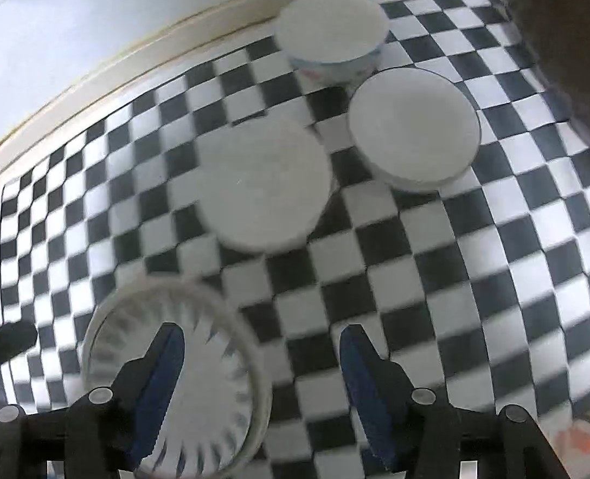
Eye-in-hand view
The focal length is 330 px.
Measured from the camera, the spot at x=448, y=198 is 0.271 meters away.
Comparing how far the spot at x=257, y=282 and the spot at x=205, y=91 are from the camera, the farther is the spot at x=205, y=91.
Measured from the camera, the farther of the spot at x=236, y=418 and the spot at x=93, y=439 is the spot at x=236, y=418.
Between the spot at x=417, y=22 and the spot at x=93, y=439, the distance is 0.433 meters.
Seen from the camera, the spot at x=50, y=43 lies at a depth of 0.278 meters.
The spot at x=236, y=418 and the spot at x=257, y=282 sit about 0.120 meters from each other.
